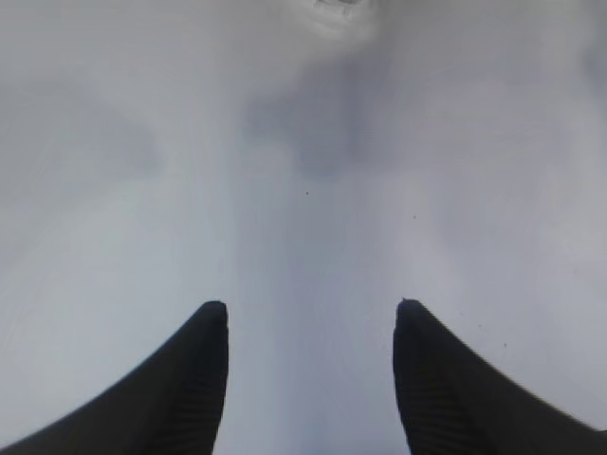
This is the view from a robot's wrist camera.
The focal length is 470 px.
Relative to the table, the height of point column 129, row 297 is 0.000 meters.
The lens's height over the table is 0.261 meters.
